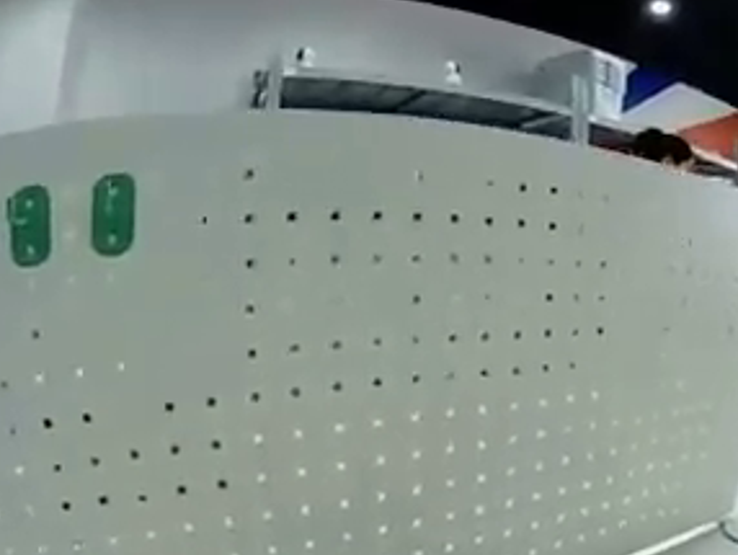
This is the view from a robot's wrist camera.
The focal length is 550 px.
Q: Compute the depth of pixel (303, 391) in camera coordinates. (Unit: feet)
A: 1.1 ft
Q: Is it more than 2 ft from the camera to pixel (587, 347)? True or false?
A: False
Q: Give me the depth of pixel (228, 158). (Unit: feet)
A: 1.0 ft
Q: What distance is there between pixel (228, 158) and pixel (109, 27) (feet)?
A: 9.2 ft
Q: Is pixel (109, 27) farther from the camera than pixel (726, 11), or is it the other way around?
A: Pixel (726, 11)
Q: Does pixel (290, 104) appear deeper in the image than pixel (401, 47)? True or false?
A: False
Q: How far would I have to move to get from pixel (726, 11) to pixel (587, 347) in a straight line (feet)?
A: 12.5 ft
